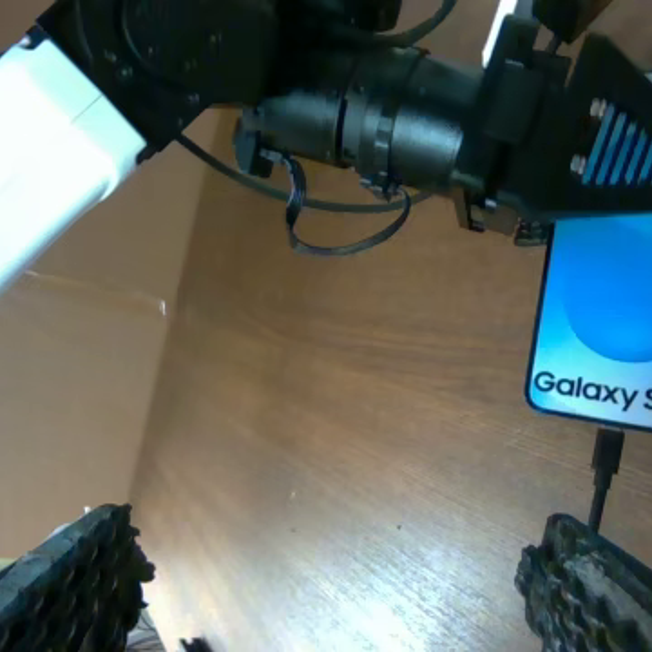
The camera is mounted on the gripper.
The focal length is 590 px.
(1) Relative to where the hand is now, is the phone located at (631,332) left or right? Reply in plain English.
Solution: Pretty sure it's right.
(2) How far forward, along the gripper's axis, is the phone located at (631,332) from the tips of the jaws? Reply in plain English.
Solution: Roughly 16.0cm ahead of the tips.
